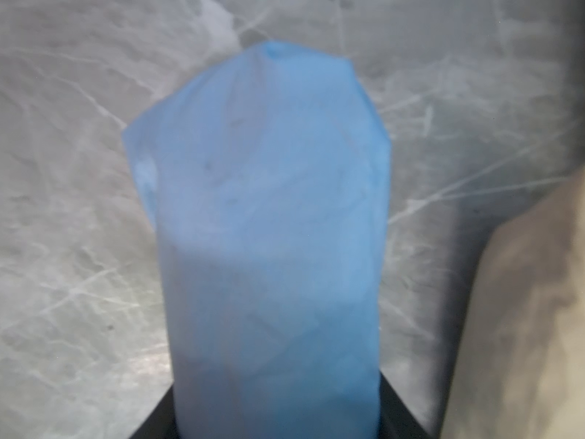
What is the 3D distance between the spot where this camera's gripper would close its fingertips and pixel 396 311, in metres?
0.050

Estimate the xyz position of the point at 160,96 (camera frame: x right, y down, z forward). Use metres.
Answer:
(-0.047, -0.041, 0.085)

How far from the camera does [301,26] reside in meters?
0.087

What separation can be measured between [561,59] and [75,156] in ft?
0.617

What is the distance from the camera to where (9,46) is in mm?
78

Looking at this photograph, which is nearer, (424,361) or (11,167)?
(11,167)

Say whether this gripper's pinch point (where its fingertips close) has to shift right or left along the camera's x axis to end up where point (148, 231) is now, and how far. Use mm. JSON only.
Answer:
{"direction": "left", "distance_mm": 51}

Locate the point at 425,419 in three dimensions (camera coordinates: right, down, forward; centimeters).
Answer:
(6.0, 8.4, 11.5)

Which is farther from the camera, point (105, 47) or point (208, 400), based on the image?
point (105, 47)

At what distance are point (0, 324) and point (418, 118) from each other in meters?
0.176

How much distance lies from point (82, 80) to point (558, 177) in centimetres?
18.8

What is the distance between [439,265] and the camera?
10.6 centimetres

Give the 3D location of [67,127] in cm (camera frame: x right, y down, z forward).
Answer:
(-7.9, -3.0, 8.3)

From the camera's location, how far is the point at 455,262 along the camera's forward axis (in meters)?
0.106

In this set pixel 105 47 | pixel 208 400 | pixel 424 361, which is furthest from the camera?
pixel 424 361

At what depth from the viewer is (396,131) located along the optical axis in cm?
9.6

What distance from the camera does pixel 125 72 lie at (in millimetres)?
83

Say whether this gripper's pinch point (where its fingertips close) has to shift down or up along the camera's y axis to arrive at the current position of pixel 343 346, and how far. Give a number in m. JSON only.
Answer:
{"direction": "up", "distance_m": 0.021}

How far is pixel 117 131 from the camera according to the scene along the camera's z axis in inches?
3.36

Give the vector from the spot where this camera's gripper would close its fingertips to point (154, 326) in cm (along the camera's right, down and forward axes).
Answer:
(-5.2, -1.0, 0.0)

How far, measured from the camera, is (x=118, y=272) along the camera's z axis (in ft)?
0.302

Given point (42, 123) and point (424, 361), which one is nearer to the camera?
point (42, 123)

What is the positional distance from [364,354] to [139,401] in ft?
0.317

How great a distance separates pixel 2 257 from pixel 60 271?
0.020m

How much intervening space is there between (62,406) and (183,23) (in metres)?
0.145

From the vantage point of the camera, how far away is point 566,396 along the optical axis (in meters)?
0.067

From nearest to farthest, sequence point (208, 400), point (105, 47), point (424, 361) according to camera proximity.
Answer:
point (208, 400), point (105, 47), point (424, 361)
